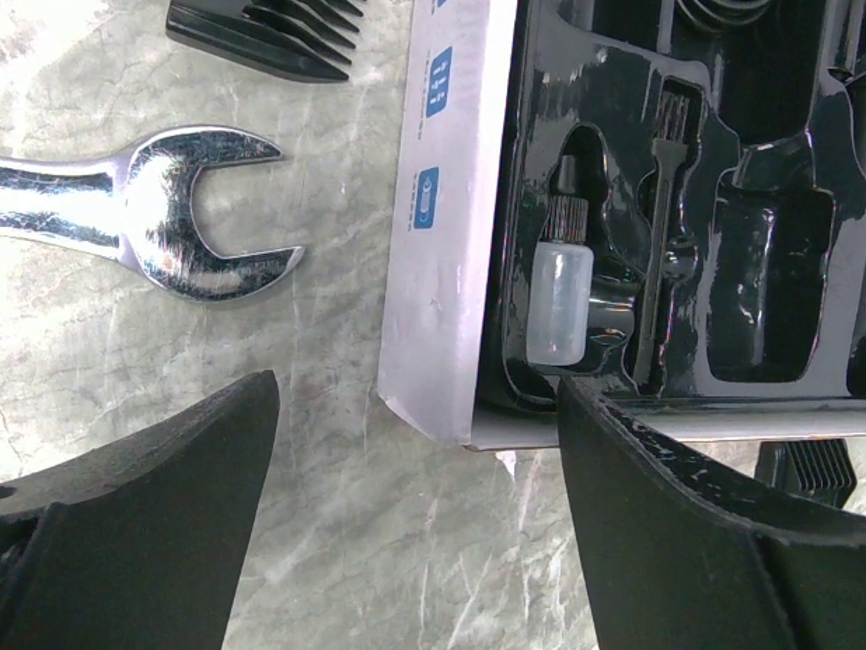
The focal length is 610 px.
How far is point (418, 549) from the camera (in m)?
0.207
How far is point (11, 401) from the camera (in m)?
0.155
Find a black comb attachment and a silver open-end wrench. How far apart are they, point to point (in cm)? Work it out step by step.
Black comb attachment: pixel (273, 23), depth ≈ 15.9 cm
Silver open-end wrench: pixel (105, 208), depth ≈ 15.2 cm
Offset across the image ≈ 6.5 cm
Depth offset = 15.9 - 15.2 = 0.7 cm
Total distance = √(offset across the image² + depth offset²) = √(6.5² + 0.7²) = 6.5 cm
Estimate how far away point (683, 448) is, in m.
0.098
